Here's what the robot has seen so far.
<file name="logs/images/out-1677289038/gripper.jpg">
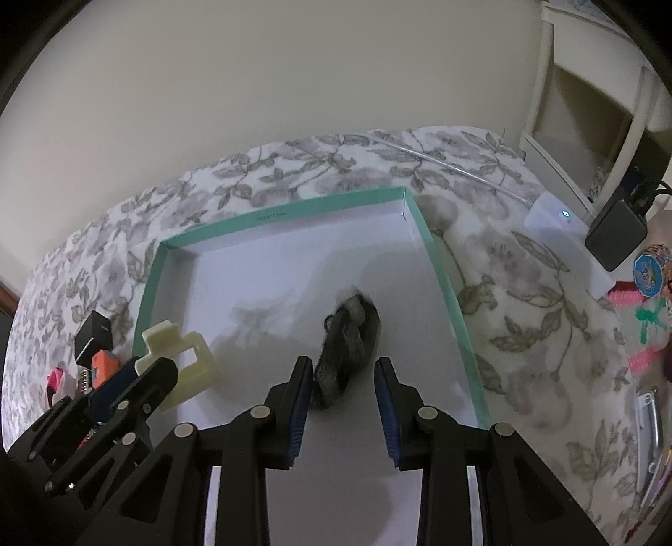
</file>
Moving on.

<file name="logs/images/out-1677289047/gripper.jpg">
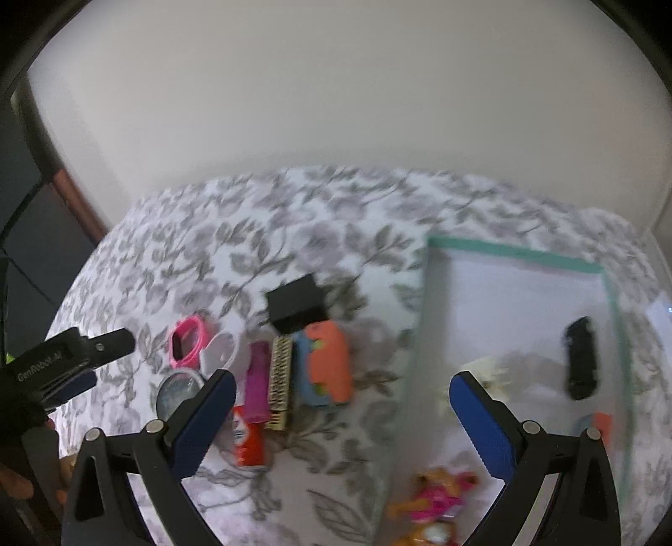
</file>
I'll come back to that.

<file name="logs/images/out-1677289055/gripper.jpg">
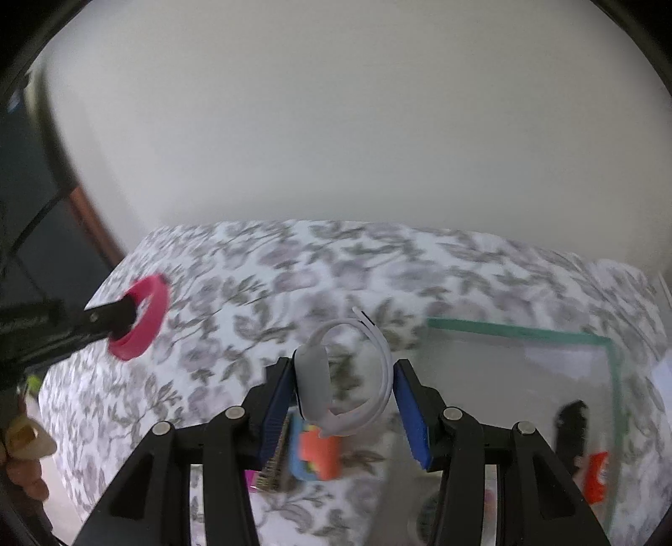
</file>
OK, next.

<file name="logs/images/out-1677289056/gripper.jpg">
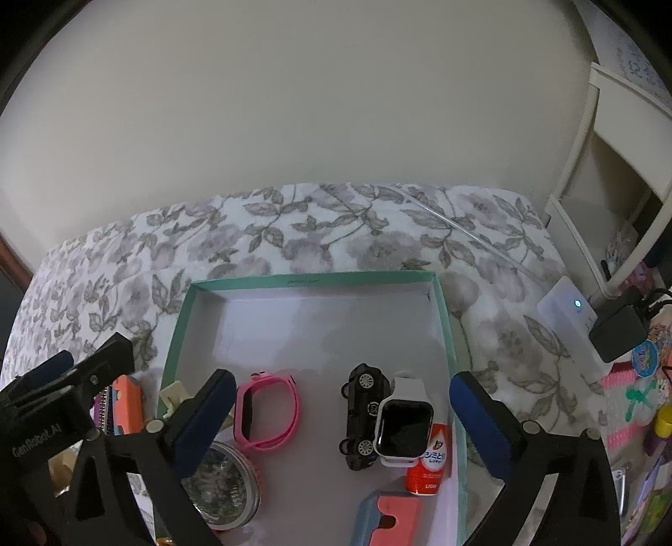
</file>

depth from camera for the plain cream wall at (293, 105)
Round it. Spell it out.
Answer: twenty-six centimetres
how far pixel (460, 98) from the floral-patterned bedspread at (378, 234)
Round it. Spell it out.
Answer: twenty-two centimetres
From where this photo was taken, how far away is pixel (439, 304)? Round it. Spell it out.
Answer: twenty centimetres
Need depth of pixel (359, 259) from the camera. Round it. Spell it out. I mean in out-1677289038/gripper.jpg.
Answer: twenty centimetres
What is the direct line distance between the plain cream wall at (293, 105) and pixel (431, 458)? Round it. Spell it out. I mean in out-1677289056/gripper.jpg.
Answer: thirty-nine centimetres
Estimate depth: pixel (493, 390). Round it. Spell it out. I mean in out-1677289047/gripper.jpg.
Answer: thirteen centimetres
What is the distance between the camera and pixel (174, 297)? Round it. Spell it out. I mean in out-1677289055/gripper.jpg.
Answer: thirty-nine centimetres
